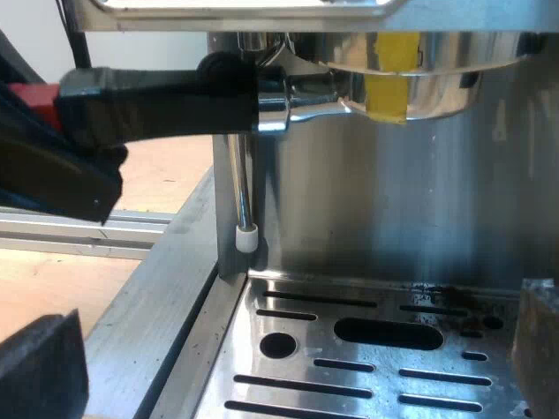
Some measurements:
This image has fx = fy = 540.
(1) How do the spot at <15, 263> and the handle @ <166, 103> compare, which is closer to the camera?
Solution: The handle @ <166, 103>
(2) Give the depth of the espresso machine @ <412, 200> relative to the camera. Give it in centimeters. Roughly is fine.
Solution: 29 centimeters
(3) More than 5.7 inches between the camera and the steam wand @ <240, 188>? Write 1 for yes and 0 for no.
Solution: 1
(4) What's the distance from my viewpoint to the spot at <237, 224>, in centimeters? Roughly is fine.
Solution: 32 centimeters
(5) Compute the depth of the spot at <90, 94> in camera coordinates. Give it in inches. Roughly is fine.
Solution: 8 inches
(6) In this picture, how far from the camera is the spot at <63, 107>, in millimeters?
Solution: 200 millimeters
